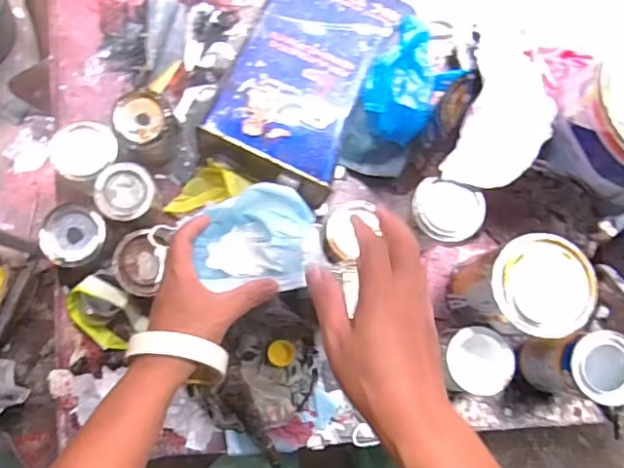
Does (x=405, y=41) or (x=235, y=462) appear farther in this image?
(x=235, y=462)

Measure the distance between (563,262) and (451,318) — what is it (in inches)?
6.20

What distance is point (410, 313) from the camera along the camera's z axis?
16.11 inches

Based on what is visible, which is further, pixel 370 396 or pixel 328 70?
pixel 328 70

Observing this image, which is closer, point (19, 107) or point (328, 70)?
point (328, 70)

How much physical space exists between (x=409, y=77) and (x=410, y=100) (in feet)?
0.09

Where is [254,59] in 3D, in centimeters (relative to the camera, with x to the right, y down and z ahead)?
(-6.6, -19.3, 62.8)

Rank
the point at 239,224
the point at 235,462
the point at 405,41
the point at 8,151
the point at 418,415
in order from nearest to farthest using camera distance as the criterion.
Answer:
1. the point at 418,415
2. the point at 239,224
3. the point at 405,41
4. the point at 235,462
5. the point at 8,151

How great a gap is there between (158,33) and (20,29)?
3.267 feet

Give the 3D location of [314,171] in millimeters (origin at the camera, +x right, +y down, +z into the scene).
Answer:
(0, -67, 611)

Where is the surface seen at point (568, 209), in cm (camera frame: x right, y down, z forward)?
(28.1, -2.7, 65.5)

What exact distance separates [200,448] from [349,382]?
1.123 ft

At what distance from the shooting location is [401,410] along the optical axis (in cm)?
37.6

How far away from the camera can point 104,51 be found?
28.77 inches

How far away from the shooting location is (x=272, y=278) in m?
0.52

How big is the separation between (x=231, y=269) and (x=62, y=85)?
0.39 m

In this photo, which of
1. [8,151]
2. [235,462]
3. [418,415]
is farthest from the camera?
[8,151]

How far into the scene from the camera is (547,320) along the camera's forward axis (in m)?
0.59

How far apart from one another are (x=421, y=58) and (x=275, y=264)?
289 mm

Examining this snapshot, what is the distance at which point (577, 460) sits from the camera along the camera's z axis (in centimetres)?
143.5

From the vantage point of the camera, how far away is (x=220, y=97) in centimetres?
61.7

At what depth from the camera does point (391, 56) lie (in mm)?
625

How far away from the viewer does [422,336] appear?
1.337ft
